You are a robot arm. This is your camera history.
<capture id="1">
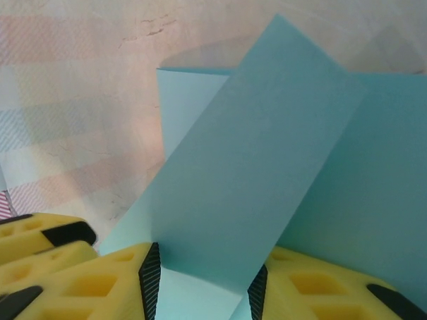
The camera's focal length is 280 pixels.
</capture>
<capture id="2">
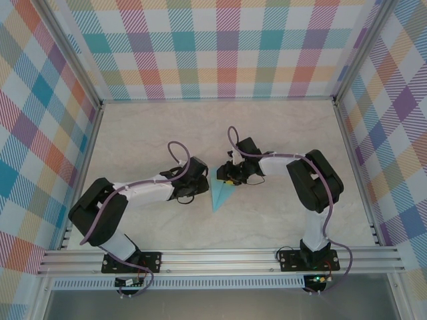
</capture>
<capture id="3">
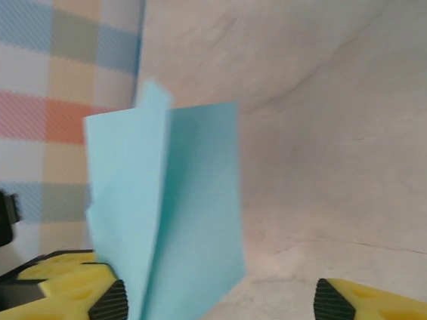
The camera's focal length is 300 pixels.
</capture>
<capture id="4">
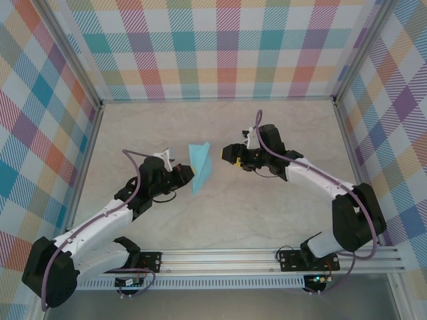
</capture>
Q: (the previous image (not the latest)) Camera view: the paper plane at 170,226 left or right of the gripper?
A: Relative to my fingers, the paper plane at 170,226 is on my left.
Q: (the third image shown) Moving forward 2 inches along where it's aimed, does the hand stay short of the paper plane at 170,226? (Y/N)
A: Y.
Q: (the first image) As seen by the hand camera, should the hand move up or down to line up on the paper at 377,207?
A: In the camera picture, the vertical way to aim at the paper at 377,207 is up.
